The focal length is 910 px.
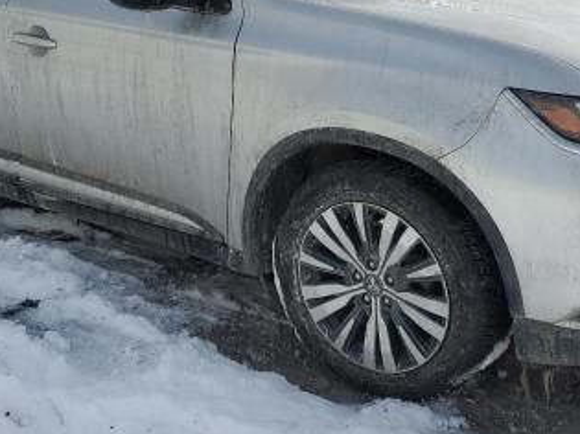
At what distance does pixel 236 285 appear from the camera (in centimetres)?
400

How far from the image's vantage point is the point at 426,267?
9.41ft

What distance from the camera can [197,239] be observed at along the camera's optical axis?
11.4 ft

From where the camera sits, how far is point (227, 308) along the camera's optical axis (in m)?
3.80

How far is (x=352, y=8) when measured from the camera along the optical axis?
9.65 ft

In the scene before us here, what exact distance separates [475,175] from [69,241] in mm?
2438

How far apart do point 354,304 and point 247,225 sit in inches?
18.7

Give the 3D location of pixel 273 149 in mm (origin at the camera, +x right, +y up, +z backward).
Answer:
(-55, 227, -3079)

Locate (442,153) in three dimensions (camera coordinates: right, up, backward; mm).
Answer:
(453, 188, -2687)

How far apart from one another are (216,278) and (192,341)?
0.61m

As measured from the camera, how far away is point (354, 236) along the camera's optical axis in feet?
9.86

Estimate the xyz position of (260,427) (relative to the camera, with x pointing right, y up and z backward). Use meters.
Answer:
(-0.09, -0.66, -2.97)

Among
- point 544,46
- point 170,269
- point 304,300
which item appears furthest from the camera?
point 170,269

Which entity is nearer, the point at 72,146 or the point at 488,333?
the point at 488,333

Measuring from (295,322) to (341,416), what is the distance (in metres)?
0.38

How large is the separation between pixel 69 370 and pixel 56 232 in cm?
141

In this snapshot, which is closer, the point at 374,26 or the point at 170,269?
the point at 374,26

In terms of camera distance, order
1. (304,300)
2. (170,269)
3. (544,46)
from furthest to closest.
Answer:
(170,269)
(304,300)
(544,46)

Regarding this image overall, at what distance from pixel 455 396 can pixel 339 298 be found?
1.72ft

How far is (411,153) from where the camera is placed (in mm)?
2760

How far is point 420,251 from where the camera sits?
9.49 feet

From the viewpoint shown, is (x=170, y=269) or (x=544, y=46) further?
(x=170, y=269)

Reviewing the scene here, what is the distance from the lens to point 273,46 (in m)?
3.01
